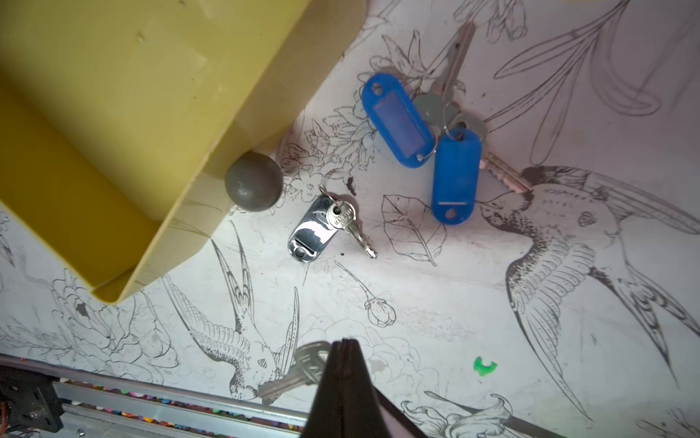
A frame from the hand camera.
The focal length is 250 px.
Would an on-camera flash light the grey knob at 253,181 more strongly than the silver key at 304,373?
Yes
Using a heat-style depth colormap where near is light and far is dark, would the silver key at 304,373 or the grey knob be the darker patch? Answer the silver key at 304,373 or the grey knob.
The silver key
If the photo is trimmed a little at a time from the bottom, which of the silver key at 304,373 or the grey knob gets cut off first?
The silver key
